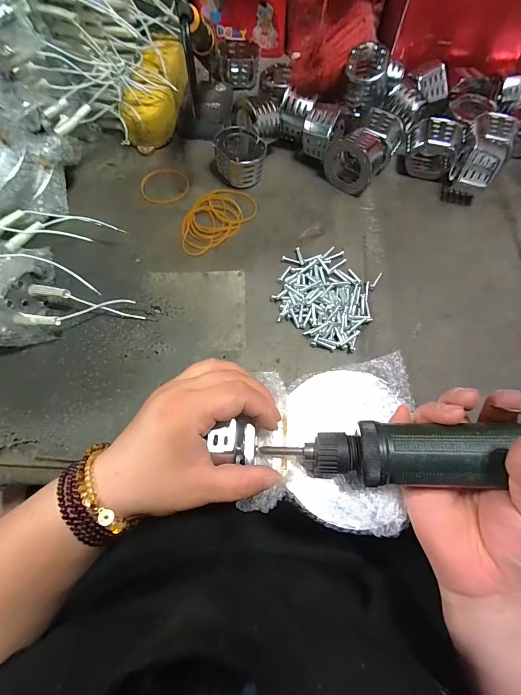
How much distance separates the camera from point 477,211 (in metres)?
0.388

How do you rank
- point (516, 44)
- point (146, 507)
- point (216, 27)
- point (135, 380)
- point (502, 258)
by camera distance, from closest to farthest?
point (146, 507)
point (135, 380)
point (502, 258)
point (516, 44)
point (216, 27)

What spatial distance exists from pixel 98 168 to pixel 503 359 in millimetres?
494

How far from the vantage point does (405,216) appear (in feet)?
1.246

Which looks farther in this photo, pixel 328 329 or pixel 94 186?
pixel 94 186

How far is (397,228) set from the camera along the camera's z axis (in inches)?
14.65

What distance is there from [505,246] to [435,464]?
0.971 ft

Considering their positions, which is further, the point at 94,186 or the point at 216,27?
the point at 216,27

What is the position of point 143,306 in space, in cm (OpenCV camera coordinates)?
(-11.2, -3.9, 31.4)

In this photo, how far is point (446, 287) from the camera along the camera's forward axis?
0.342m

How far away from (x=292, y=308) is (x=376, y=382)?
102 millimetres

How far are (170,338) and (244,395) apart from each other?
0.406ft

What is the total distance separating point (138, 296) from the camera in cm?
32.0

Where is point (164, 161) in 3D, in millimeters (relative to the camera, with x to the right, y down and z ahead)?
(-118, -227, 401)

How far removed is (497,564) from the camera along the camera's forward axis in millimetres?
194

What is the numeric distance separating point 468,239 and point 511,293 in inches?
3.05

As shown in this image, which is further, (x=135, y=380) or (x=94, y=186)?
(x=94, y=186)

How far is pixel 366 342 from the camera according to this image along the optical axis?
311 millimetres

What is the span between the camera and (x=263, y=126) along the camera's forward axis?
37.6 cm

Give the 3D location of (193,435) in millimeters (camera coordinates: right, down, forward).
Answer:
(-41, 53, 198)

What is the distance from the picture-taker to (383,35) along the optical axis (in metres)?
0.479

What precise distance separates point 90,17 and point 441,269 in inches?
18.19

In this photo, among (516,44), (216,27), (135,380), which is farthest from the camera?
(216,27)
